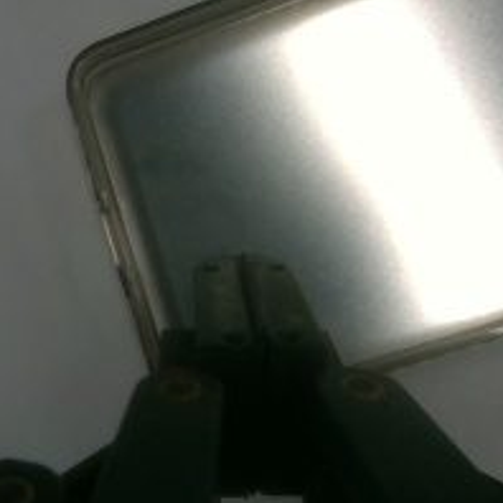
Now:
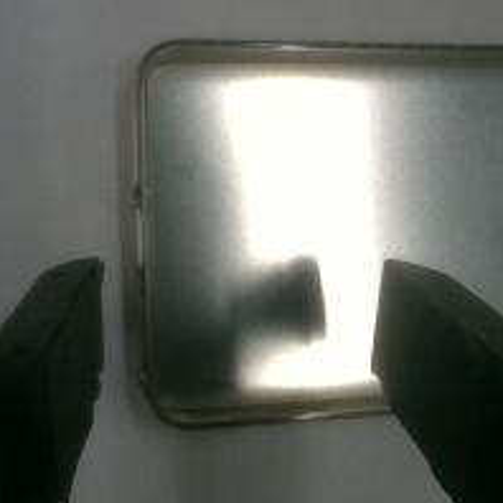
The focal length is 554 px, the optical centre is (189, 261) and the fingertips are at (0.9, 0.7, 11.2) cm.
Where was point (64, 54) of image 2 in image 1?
[6, 113]
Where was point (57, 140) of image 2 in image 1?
[26, 193]
